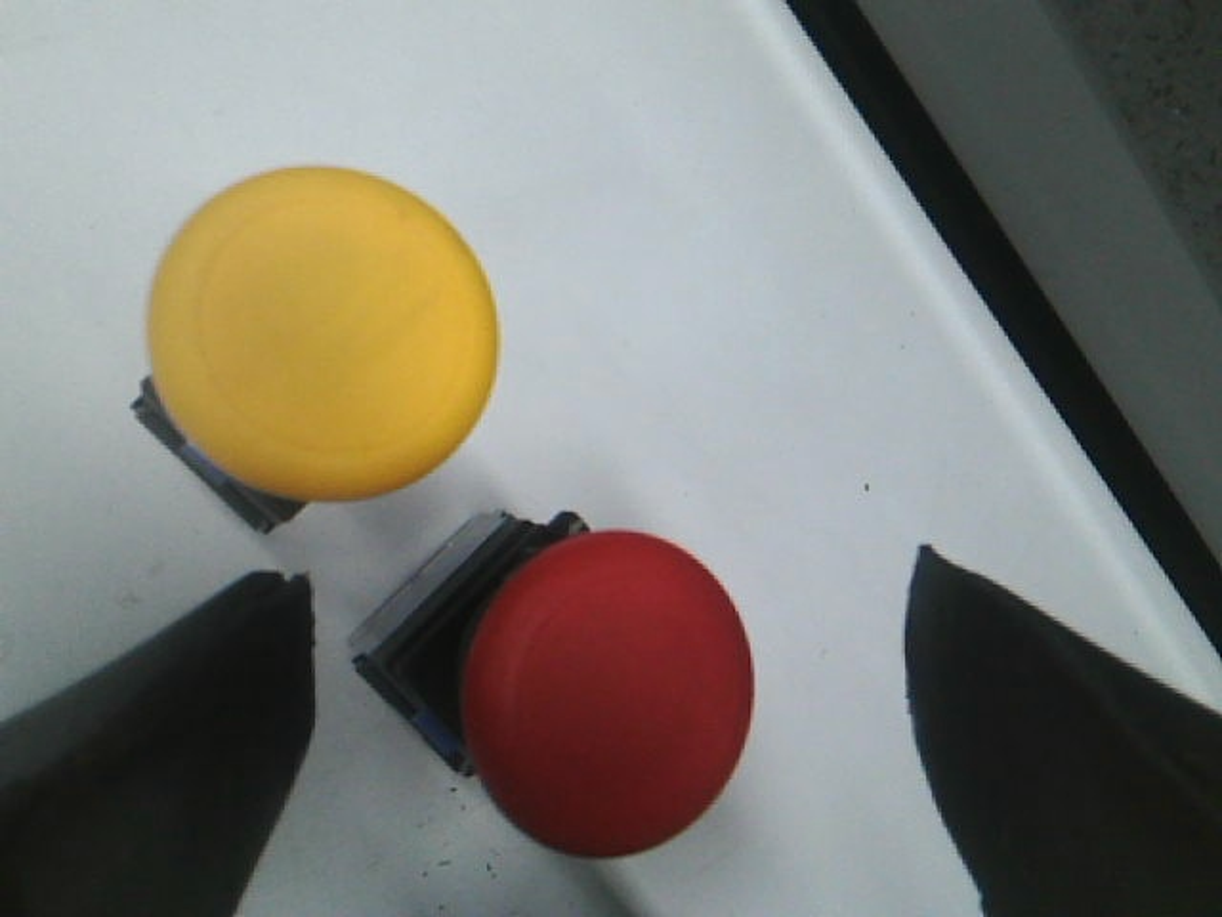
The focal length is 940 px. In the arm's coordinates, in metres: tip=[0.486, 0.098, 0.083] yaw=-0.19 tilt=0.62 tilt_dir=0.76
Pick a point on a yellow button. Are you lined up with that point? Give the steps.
Yellow button: at (325, 314)
Spot straight below the gripper: (609, 687)
Offset right in the picture ≈ -0.037 m
Offset up in the picture ≈ 0.042 m
Picture right, in the arm's axes = (cos(yaw), sin(yaw)) = (cos(-0.19), sin(-0.19)) = (0.982, -0.189)
Picture up, in the arm's axes = (-sin(yaw), cos(yaw)) = (0.189, 0.982)
Move = offset right × picture right + offset up × picture up = -0.037 × (0.982, -0.189) + 0.042 × (0.189, 0.982) = (-0.028, 0.048) m
New position = tip + move = (0.486, 0.098) + (-0.028, 0.048) = (0.458, 0.146) m
Distance to move = √((-0.028)² + 0.048²) = 0.056 m
Lined up (within 0.02 m)? 0.056 ≥ 0.02, so no
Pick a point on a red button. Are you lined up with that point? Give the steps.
Red button: at (608, 663)
Spot straight below the gripper: (609, 687)
Offset right in the picture ≈ -0.002 m
Offset up in the picture ≈ 0.003 m
Picture right, in the arm's axes = (cos(yaw), sin(yaw)) = (cos(-0.19), sin(-0.19)) = (0.982, -0.189)
Picture up, in the arm's axes = (-sin(yaw), cos(yaw)) = (0.189, 0.982)
Move = offset right × picture right + offset up × picture up = -0.002 × (0.982, -0.189) + 0.003 × (0.189, 0.982) = (-0.001, 0.003) m
New position = tip + move = (0.486, 0.098) + (-0.001, 0.003) = (0.485, 0.101) m
Distance to move = √((-0.001)² + 0.003²) = 0.003 m
Lined up (within 0.02 m)? 0.003 < 0.02, so yes
